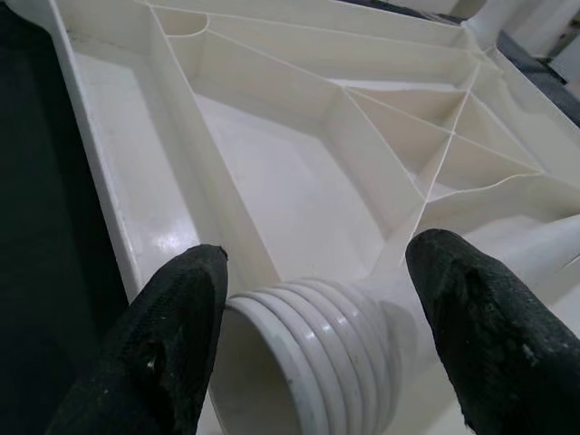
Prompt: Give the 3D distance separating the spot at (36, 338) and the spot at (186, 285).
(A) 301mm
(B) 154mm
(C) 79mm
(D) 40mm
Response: C

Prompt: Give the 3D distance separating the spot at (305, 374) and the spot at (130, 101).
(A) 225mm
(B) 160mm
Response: B

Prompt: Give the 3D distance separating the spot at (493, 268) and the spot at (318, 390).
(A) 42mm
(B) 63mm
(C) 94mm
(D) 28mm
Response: A

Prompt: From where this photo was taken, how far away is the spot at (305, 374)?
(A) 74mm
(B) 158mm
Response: A

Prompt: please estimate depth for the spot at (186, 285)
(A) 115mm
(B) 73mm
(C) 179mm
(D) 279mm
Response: B

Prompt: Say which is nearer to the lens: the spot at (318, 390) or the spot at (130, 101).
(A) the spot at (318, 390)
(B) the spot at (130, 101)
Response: A

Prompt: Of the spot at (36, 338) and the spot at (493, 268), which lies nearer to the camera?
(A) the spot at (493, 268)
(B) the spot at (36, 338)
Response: A

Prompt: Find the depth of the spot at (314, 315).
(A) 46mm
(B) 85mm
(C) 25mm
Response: B

